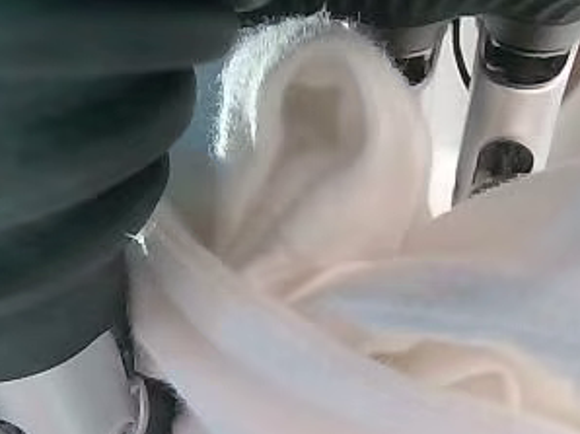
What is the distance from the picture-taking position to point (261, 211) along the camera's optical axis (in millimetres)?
89

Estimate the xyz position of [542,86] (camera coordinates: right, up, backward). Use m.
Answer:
(0.045, 0.023, -0.114)

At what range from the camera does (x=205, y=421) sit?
84 mm

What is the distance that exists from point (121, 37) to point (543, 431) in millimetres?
75

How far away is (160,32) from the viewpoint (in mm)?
52

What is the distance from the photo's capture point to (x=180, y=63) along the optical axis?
0.187ft

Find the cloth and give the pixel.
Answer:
(366, 407)

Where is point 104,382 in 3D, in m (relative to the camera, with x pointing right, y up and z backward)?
(-0.024, -0.022, -0.078)

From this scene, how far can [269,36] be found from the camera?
0.090m

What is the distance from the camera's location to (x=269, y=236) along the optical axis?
8.9 cm

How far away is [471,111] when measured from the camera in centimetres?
13.0

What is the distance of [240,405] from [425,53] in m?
0.066

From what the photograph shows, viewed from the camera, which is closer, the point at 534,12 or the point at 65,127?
the point at 65,127

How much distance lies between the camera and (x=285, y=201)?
89 mm

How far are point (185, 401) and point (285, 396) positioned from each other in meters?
0.015

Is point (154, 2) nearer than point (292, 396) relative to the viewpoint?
Yes

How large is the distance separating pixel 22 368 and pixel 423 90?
0.094 m
